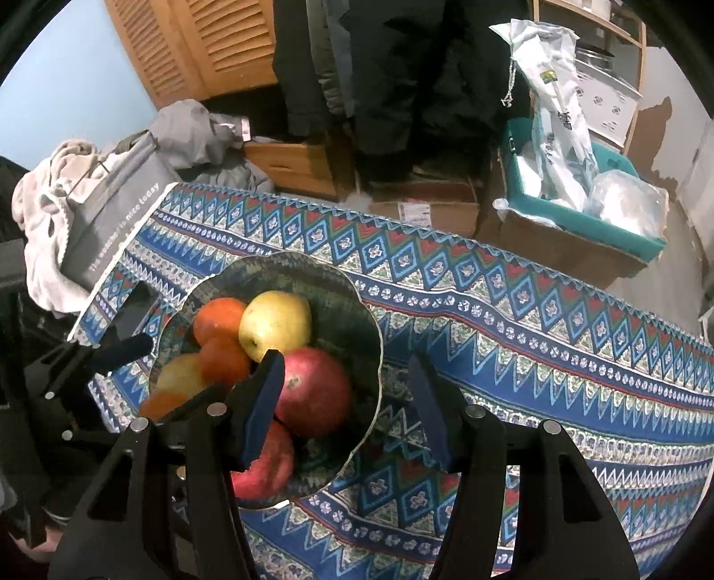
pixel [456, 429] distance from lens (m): 0.069
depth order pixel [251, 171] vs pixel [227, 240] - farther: pixel [251, 171]
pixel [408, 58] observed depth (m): 0.314
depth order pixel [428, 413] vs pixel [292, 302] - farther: pixel [292, 302]
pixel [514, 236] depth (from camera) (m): 0.398
